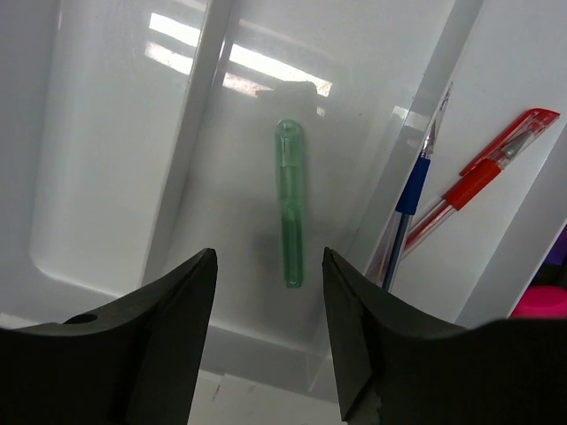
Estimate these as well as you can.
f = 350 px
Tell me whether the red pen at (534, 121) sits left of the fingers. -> No
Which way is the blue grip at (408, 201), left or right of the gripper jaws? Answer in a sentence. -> Measured against the claw, the blue grip at (408, 201) lies right.
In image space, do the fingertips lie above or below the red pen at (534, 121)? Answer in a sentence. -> The fingertips appear below the red pen at (534, 121) in the image.
